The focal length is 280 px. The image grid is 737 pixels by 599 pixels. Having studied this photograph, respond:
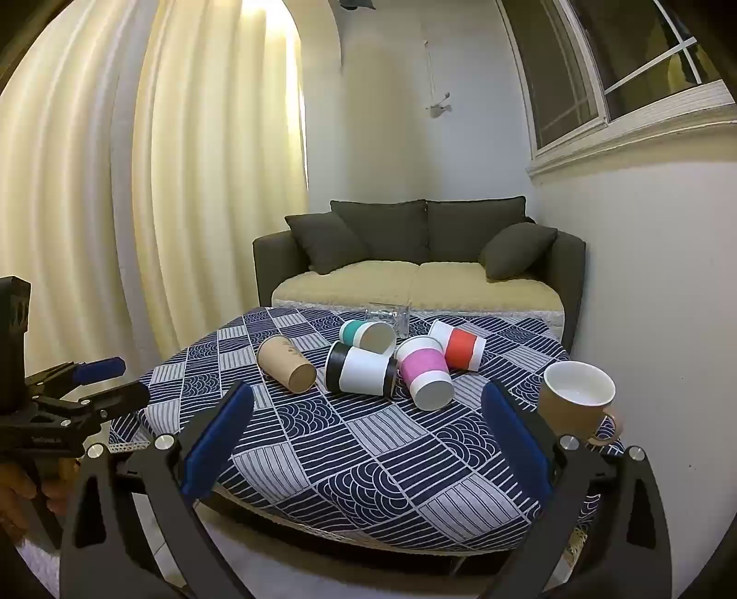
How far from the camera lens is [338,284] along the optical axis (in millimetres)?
1109

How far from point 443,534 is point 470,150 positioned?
65.85 inches

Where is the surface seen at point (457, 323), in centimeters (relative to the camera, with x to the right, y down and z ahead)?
(20.9, 4.2, 62.3)

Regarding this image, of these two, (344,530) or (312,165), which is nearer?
(344,530)

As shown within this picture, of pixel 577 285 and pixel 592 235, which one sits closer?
pixel 592 235

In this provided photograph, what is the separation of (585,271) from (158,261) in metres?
1.56

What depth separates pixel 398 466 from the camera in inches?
10.26

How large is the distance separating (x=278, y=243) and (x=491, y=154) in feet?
4.08

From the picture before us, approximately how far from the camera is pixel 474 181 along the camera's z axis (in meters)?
1.41

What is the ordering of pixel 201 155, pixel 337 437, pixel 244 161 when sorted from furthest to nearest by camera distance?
1. pixel 244 161
2. pixel 201 155
3. pixel 337 437

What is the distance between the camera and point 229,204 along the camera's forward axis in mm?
1204

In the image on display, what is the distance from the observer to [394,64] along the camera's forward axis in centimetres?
126.3

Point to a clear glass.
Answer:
(387, 318)

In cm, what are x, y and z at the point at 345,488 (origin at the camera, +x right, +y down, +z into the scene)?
(-2.0, 18.4, 24.1)

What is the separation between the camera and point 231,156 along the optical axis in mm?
1143

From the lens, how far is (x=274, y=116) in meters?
1.40

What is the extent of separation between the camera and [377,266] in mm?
1347

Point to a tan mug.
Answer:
[576,399]

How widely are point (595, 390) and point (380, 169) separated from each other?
1610 millimetres
